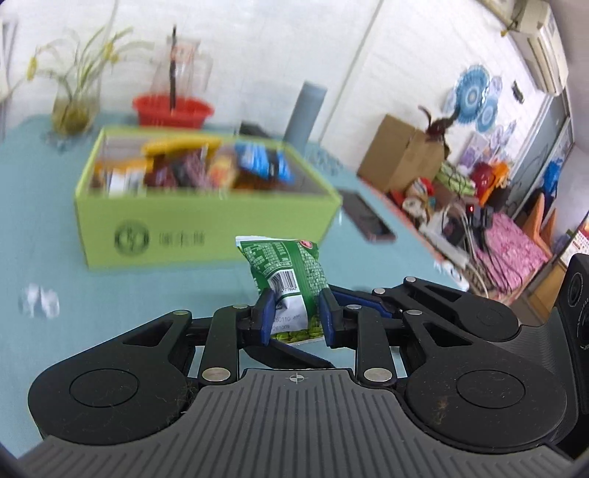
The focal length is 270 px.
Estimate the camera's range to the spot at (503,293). about 72.3 cm
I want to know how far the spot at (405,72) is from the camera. about 78.6 cm
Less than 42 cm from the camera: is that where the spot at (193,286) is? yes
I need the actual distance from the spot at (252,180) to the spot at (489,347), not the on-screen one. about 28.9 cm
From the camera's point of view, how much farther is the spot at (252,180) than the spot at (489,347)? about 24.9 cm
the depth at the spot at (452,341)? about 7.8 cm
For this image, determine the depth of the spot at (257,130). about 63.2 cm
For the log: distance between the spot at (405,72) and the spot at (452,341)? about 97.0 cm
